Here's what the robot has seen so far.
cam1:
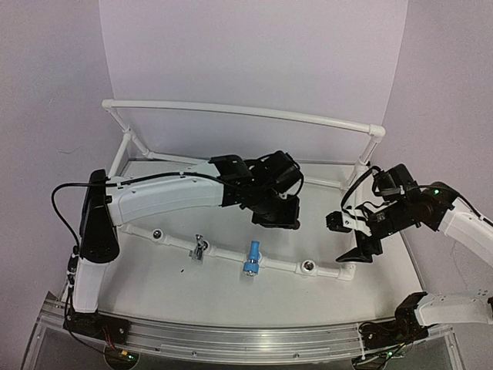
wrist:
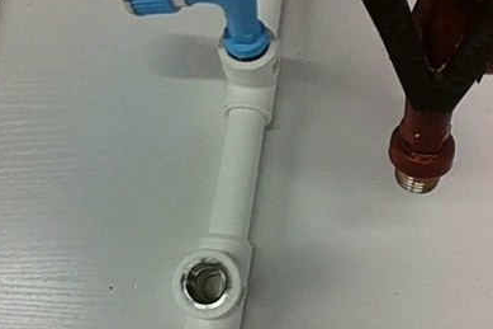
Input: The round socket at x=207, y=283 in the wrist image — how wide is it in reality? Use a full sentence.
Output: The physical width of the round socket at x=207, y=283 in the wrist image comes out to 3.7 cm.
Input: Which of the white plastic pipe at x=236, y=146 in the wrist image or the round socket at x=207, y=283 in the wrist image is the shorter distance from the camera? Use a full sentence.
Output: Of the white plastic pipe at x=236, y=146 in the wrist image and the round socket at x=207, y=283 in the wrist image, the camera is closer to the round socket.
